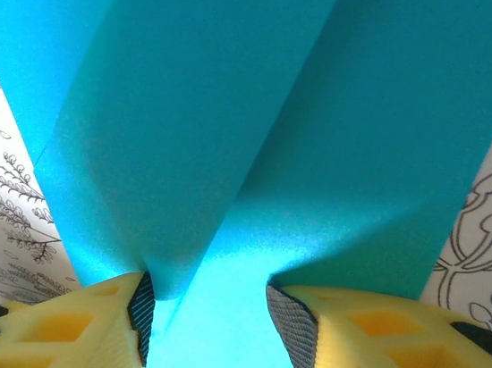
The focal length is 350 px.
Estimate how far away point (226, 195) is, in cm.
7.5
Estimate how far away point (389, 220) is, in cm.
6.4
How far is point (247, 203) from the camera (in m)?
0.074
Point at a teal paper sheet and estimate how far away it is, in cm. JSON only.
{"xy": [353, 167], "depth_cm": 6.1}
